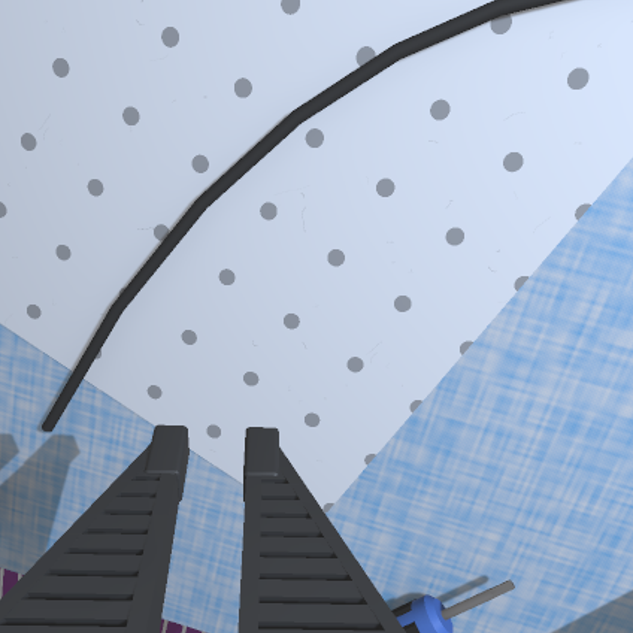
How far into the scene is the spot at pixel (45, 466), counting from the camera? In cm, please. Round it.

about 28 cm

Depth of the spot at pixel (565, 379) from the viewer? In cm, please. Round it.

about 25 cm

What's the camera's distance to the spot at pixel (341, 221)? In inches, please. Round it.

about 9 in

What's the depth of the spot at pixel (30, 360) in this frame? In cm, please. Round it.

about 27 cm

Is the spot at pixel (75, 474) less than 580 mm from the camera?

yes

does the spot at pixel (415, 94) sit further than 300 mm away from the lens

no

